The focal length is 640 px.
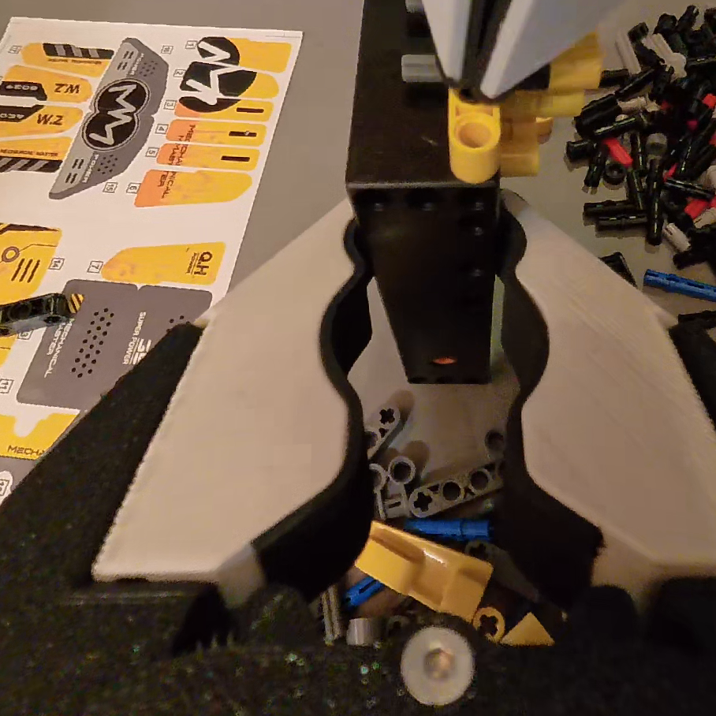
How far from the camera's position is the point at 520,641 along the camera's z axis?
0.508ft

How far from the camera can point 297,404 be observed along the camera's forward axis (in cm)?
8.5

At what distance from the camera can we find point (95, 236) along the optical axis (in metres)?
0.231

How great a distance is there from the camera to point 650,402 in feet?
0.259

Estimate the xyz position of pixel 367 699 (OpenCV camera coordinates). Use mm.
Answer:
(2, 26, 55)

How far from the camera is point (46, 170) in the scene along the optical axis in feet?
0.802

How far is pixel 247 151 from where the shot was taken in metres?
0.233

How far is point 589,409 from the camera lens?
0.079 metres

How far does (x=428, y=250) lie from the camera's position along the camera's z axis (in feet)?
0.373

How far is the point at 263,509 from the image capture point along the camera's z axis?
0.074m
